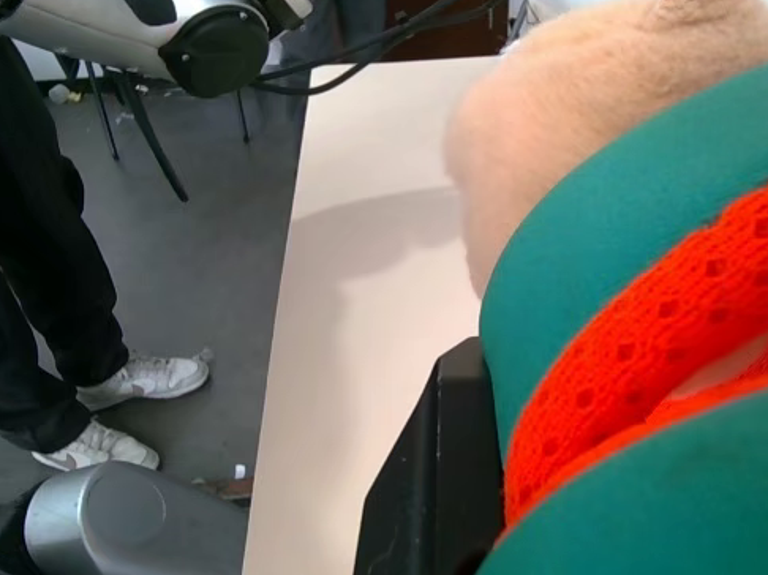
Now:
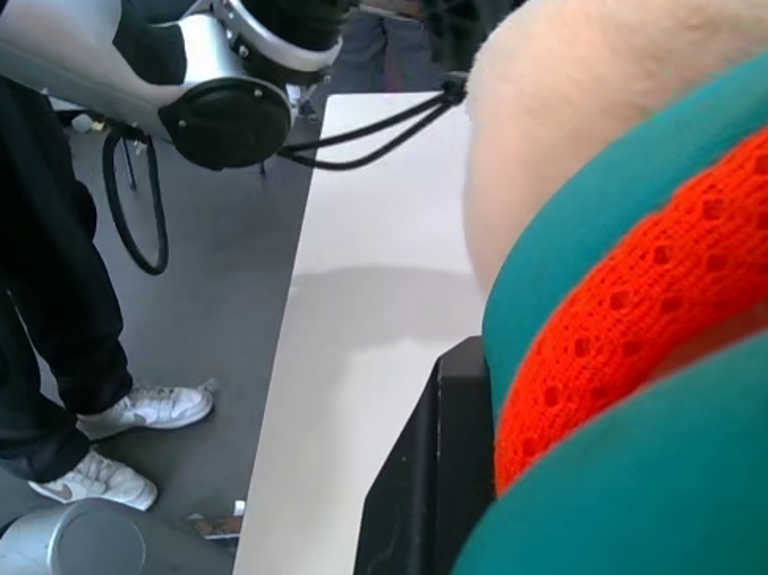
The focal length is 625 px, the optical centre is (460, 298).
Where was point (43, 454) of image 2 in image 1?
[46, 425]
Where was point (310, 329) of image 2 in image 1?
[313, 293]
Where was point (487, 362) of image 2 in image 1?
on the gripper
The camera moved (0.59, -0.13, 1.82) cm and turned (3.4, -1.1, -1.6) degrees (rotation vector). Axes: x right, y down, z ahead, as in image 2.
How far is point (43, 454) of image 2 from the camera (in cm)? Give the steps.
Same point in image 1: (46, 425)
Lens distortion: small
Corrected for the turn = (46, 425) rotated by (-3.4, 1.1, 1.6) degrees = (54, 451)
Parallax in x = 54 - 43 = 11 px
Pixels from centre = 54 - 460 = -406 px
Depth = (focal length * move right - pixels from centre * move ahead) / parallax = (625 * 0.59 - (-406) * 1.82) / 11 = (368.75 - (-738.92)) / 11 = 1107.67 / 11 = 100.7 cm
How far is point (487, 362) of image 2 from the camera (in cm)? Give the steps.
Same point in image 1: it moves with the camera, so can't triangulate
Depth by eye ~ 7.7 cm
